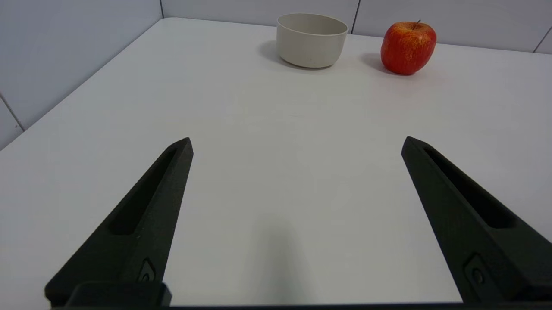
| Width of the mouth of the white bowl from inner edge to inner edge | 10.7cm |
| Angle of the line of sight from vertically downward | 49° |
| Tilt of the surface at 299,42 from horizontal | 82° |
